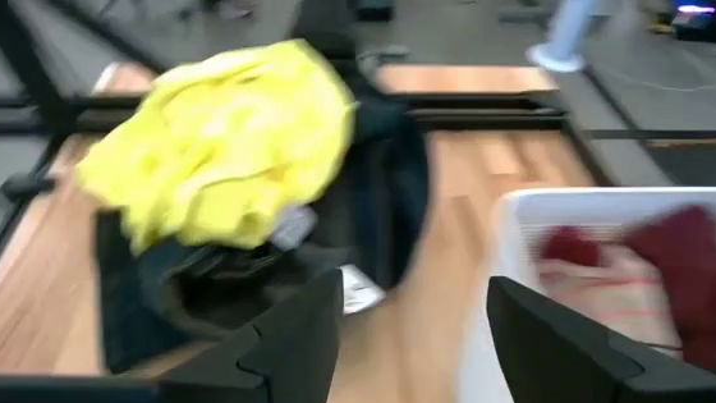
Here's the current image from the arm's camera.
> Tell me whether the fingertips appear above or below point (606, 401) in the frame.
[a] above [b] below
a
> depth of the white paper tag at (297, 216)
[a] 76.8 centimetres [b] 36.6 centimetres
b
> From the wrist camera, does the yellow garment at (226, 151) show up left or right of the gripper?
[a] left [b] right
a
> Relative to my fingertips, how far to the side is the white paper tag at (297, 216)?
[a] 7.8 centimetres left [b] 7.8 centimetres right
a
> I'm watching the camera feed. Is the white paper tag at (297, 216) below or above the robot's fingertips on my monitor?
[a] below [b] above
b
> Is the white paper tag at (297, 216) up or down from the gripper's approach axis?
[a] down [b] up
a
